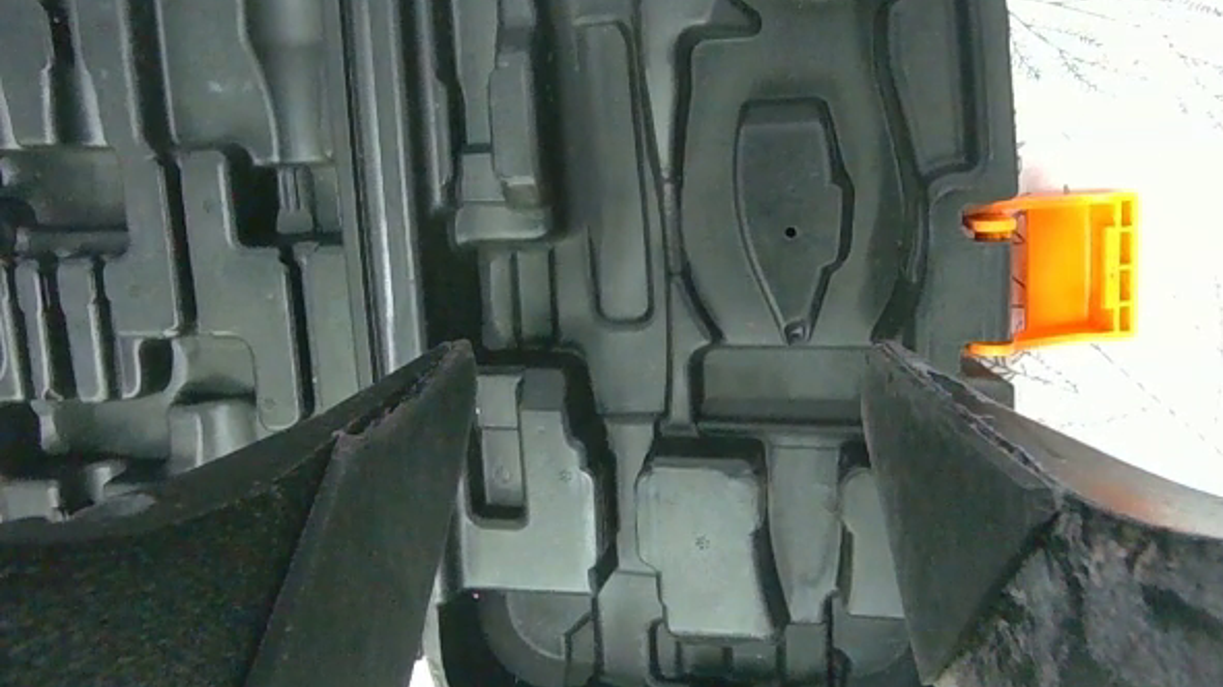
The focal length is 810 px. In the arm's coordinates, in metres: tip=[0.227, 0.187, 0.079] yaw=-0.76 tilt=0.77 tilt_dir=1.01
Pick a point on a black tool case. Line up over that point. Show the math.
Black tool case: pixel (623, 96)
Going straight down, the gripper lands at: (717, 301)
Gap right in the picture ≈ -0.024 m
Gap up in the picture ≈ 0.053 m
Picture right, in the arm's axes = (cos(yaw), sin(yaw)) = (cos(-0.76), sin(-0.76)) = (0.725, -0.689)
Picture up, in the arm's axes = (-sin(yaw), cos(yaw)) = (0.689, 0.725)
Move = gap right * picture right + gap up * picture up = -0.024 * (0.725, -0.689) + 0.053 * (0.689, 0.725) = (0.019, 0.055) m
Goal = tip + move = (0.227, 0.187) + (0.019, 0.055) = (0.246, 0.242) m
Length of the move = sqrt(0.019^2 + 0.055^2) = 0.058 m
Lined up already (within 0.02 m)? 0.058 >= 0.02, so no
